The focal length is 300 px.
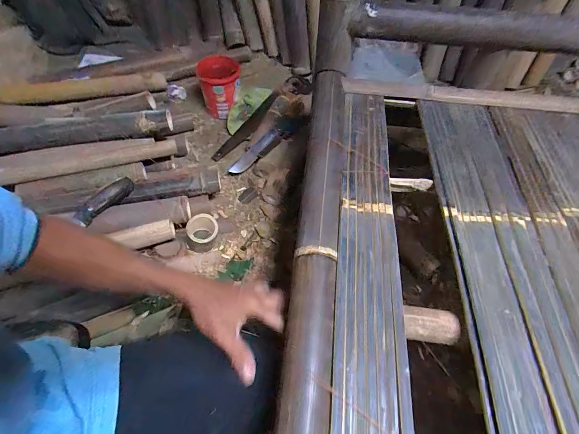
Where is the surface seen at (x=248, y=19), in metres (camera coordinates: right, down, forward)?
(-0.155, -0.759, 1.149)

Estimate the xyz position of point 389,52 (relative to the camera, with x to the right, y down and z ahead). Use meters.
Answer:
(0.365, -0.600, 1.096)

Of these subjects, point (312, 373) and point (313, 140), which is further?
point (313, 140)

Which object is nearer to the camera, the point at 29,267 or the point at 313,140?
the point at 29,267

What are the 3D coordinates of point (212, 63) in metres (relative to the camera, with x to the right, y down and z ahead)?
(-0.247, -0.495, 0.968)

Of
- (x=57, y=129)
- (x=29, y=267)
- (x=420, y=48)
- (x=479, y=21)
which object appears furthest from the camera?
(x=420, y=48)

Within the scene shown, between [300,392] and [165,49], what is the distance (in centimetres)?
128.7

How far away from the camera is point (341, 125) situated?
61.7 centimetres

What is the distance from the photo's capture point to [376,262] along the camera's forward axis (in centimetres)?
44.8

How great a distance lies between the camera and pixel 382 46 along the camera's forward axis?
1.08 m

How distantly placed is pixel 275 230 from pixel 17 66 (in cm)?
106.3

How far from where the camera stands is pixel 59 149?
0.77 meters

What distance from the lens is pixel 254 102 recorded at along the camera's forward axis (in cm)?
107.3

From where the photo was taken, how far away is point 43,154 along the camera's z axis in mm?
756

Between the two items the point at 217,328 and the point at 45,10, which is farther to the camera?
the point at 45,10

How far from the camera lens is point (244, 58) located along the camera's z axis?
1209 millimetres

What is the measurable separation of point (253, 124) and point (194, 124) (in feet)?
0.65

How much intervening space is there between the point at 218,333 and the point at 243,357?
41mm

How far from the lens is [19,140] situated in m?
0.76

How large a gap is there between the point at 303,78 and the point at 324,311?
1.06 m

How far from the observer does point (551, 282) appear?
0.42m

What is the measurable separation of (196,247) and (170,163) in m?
0.29

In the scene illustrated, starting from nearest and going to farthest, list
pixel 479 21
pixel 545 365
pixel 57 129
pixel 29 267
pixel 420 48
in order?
pixel 29 267 → pixel 545 365 → pixel 479 21 → pixel 57 129 → pixel 420 48
